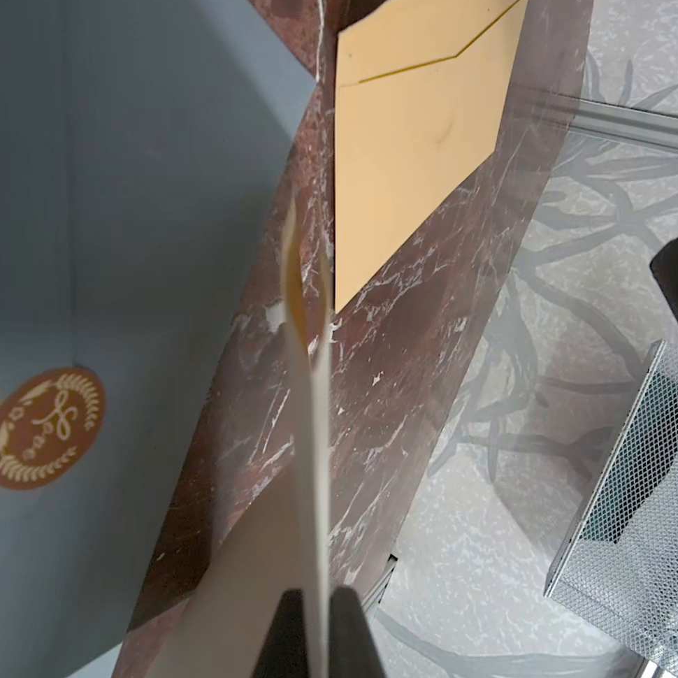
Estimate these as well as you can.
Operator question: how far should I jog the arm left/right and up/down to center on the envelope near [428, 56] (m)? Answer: 0.050 metres right; 0.102 metres up.
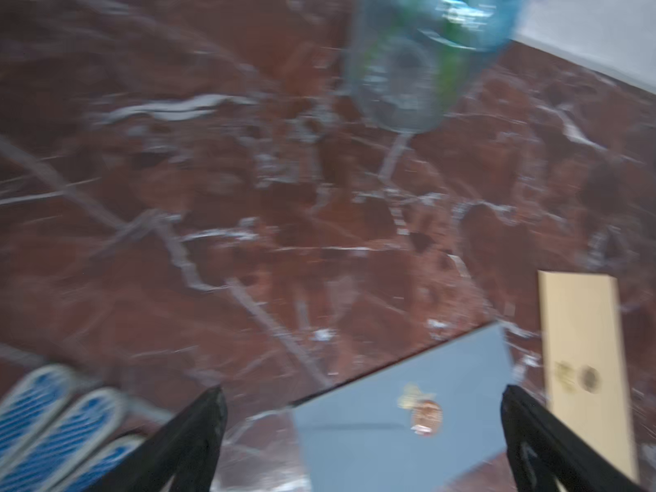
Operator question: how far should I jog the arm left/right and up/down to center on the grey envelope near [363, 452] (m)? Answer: 0.000 metres right; 0.170 metres down.
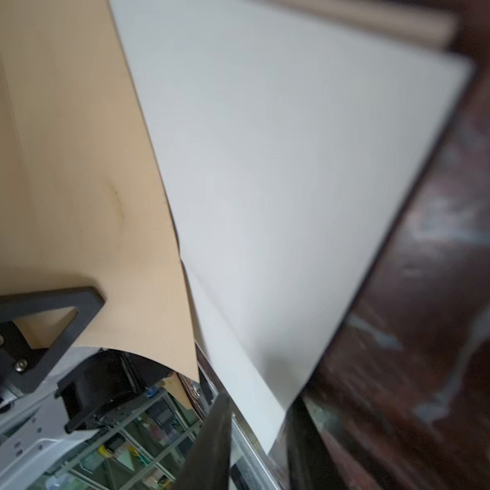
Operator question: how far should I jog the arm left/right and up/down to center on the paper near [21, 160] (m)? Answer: 0.131 metres left; 0.060 metres up.
